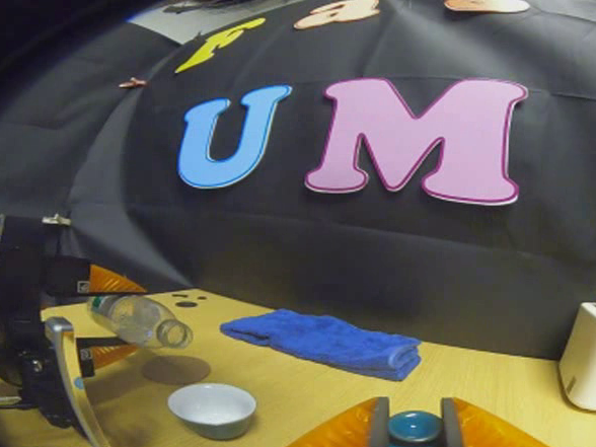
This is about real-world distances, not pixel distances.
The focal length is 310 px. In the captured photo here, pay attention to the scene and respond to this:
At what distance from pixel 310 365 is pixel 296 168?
1.377ft

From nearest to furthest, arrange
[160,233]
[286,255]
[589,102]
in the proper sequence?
1. [589,102]
2. [286,255]
3. [160,233]

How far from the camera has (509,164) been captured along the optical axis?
402 mm

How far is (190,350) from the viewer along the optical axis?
1.453ft

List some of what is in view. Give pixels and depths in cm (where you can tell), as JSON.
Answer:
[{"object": "table", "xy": [493, 387], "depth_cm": 29.1}, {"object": "folded blue towel", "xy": [325, 342], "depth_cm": 48.2}, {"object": "bottle", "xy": [140, 319]}, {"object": "white teacup", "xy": [212, 410], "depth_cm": 25.1}]

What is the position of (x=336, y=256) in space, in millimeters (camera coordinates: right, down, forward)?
(74, 73, 583)

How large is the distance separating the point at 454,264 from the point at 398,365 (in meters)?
0.22

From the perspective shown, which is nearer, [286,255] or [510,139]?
[510,139]

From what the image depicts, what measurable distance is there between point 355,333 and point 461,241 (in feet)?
0.88

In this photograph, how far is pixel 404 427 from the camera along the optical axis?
9.3 centimetres

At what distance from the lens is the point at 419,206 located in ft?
1.61

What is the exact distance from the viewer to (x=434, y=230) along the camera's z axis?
18.72 inches

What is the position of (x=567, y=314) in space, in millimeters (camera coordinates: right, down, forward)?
(436, 150, 337)

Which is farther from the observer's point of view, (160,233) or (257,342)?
(160,233)

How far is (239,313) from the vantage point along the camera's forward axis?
65.8cm

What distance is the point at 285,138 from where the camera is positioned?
2.097ft

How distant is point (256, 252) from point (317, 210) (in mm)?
193

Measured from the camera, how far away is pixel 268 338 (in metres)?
0.49
